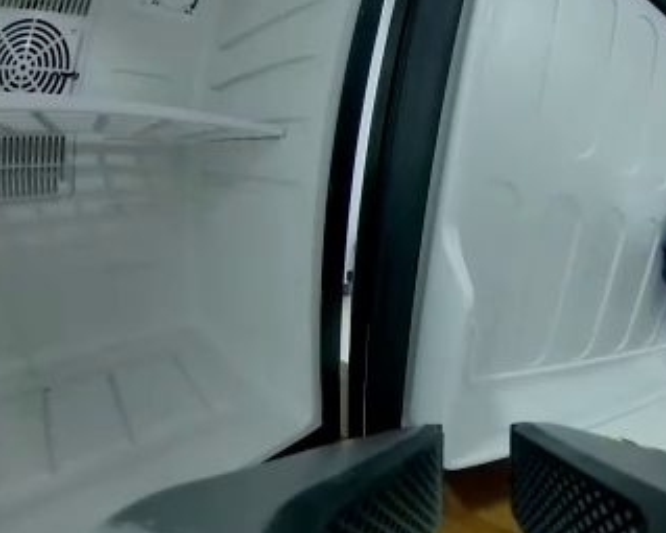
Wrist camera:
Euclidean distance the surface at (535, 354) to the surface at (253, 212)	25 cm
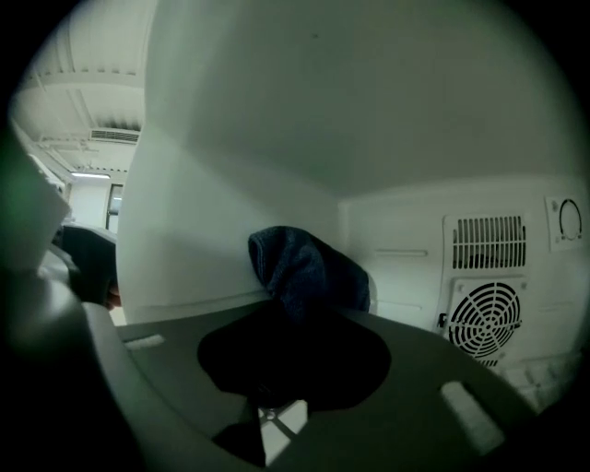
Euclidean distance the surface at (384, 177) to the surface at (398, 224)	5 cm
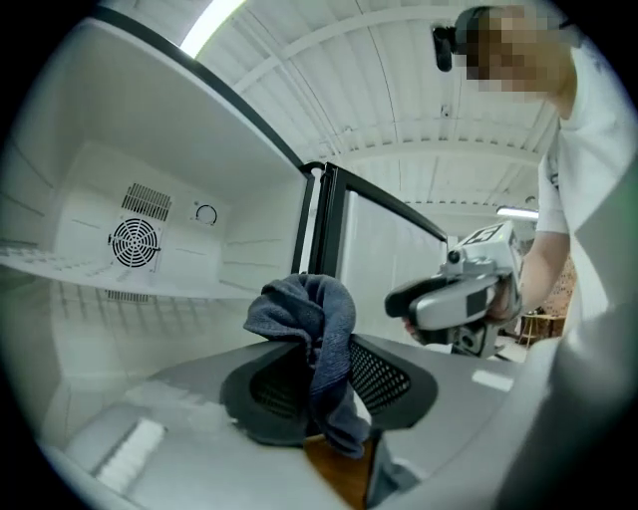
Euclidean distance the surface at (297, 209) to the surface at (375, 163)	244 cm
